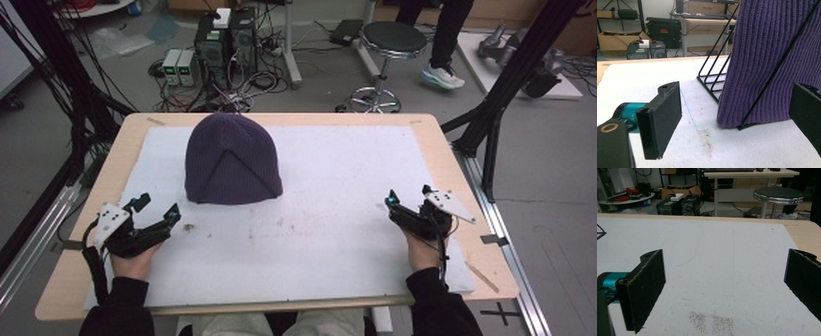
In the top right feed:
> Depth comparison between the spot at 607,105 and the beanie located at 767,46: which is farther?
the spot at 607,105
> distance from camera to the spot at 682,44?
1838 millimeters
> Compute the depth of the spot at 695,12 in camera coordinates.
2401 millimeters
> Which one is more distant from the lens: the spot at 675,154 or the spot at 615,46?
the spot at 615,46
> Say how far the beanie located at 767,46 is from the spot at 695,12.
2505 millimeters
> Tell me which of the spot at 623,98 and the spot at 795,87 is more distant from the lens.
the spot at 623,98
